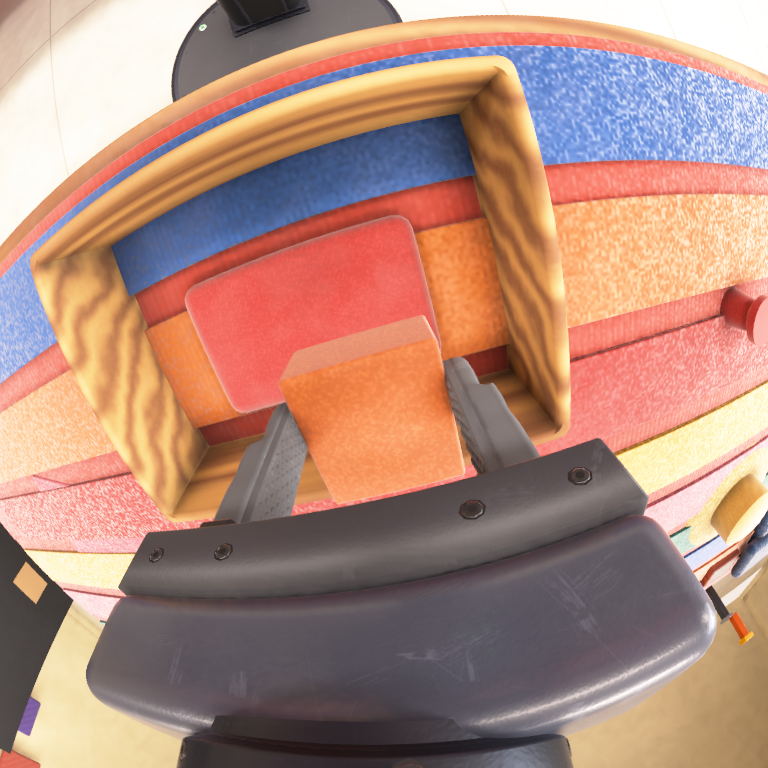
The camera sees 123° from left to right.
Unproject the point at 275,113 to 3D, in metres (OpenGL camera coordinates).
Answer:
(-0.061, 0.153, -0.156)

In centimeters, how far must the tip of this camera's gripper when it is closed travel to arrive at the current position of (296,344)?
17.6

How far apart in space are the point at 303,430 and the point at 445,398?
0.060 m

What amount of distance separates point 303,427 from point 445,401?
0.195 feet

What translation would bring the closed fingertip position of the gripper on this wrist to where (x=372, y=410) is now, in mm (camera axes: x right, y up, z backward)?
(0, -4, 12)

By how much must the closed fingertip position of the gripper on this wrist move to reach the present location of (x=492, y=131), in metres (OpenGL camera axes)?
(0.081, 0.183, -0.043)

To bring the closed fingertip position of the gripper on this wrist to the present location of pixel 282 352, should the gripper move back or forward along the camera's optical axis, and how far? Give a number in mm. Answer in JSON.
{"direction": "forward", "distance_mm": 157}

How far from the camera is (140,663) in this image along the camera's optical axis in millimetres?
39

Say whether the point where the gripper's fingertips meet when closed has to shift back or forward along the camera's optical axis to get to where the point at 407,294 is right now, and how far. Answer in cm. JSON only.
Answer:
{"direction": "forward", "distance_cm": 13.9}

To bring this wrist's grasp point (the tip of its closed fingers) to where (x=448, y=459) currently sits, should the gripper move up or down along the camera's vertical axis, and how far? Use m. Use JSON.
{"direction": "down", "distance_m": 0.027}

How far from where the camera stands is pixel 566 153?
10.05 inches

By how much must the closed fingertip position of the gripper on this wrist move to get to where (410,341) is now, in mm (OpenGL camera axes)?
(15, 23, 21)

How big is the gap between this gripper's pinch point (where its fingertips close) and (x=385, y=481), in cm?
3.8

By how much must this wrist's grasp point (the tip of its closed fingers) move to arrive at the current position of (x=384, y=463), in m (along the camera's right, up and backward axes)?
(0.005, -0.028, 0.000)

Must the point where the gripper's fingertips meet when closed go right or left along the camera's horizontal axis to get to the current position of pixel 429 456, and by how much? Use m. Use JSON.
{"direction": "right", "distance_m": 0.025}

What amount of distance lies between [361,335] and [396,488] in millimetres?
72

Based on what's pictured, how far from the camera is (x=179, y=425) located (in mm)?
345

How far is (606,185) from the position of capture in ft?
0.898

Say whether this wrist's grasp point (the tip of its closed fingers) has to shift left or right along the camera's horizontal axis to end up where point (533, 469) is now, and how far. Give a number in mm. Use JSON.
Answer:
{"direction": "right", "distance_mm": 33}

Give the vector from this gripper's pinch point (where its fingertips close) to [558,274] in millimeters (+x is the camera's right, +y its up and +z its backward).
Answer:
(117, 77, -48)
